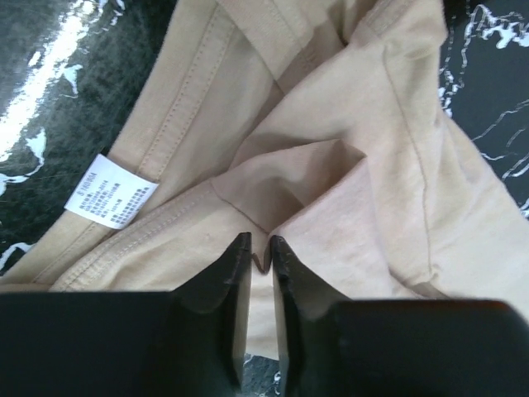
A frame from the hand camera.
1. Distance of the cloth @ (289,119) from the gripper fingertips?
6.0 centimetres
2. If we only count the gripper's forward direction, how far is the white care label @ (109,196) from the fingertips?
1.5 centimetres
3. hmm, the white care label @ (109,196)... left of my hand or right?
left
